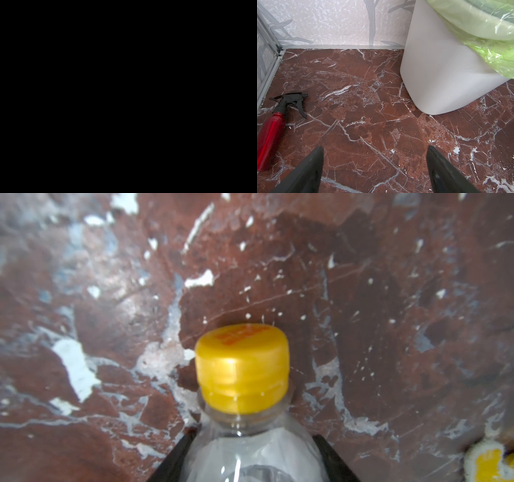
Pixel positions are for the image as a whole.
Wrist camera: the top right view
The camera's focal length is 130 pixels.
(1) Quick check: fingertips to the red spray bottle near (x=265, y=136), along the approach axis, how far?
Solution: 150mm
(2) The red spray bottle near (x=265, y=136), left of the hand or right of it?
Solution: Left
